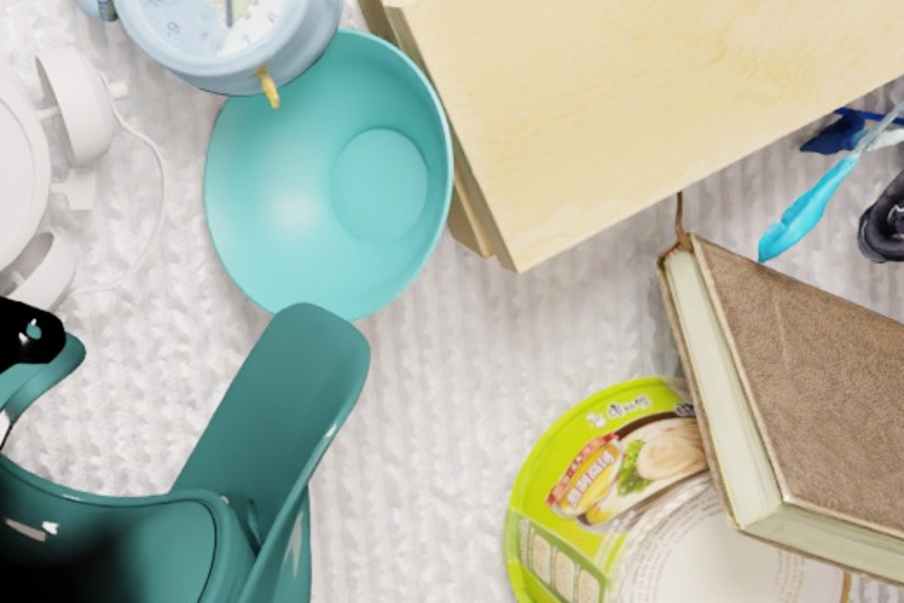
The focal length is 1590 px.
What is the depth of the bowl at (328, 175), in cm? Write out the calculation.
Opposite edges: (348, 29), (348, 321)
Physical size ≈ 12.2 cm
Apparent size = 321 - 29 = 292 px
Distance = focal length × physical size / apparent size = 1590 × 12.2 / 292 = 66.4 cm
